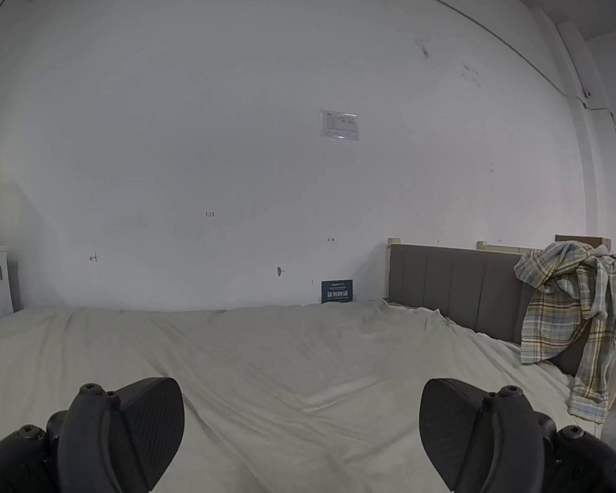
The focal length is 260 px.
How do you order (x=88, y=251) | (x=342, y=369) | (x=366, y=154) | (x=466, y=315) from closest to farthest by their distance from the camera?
(x=342, y=369) < (x=466, y=315) < (x=88, y=251) < (x=366, y=154)

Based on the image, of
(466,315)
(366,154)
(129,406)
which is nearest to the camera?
(129,406)

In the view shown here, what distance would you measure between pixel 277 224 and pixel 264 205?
4.47 inches

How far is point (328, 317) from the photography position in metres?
1.046

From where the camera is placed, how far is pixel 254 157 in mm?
1226

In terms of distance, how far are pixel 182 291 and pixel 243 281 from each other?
0.304 m

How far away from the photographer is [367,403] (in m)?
0.469

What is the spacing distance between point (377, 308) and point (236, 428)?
0.853 meters

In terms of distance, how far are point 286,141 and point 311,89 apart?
0.356 m

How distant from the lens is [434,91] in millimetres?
1509

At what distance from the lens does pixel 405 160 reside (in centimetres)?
144.9

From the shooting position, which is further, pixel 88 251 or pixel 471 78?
pixel 471 78

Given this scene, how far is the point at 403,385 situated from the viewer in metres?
0.522

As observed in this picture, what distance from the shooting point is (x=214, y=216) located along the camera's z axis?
118.7 centimetres

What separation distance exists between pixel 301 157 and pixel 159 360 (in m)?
1.100

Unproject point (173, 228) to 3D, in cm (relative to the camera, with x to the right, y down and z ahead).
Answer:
(-64.0, -9.1, 113.6)

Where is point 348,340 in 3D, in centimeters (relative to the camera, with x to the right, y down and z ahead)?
(13.2, 30.2, 79.6)

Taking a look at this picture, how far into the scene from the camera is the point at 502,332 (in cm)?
61.0

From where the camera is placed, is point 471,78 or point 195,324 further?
point 471,78

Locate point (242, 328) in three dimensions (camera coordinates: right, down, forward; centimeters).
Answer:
(-23.8, 30.0, 89.9)

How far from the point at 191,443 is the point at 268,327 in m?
0.601

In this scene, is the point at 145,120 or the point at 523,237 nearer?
the point at 145,120

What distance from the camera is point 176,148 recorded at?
1.123 meters
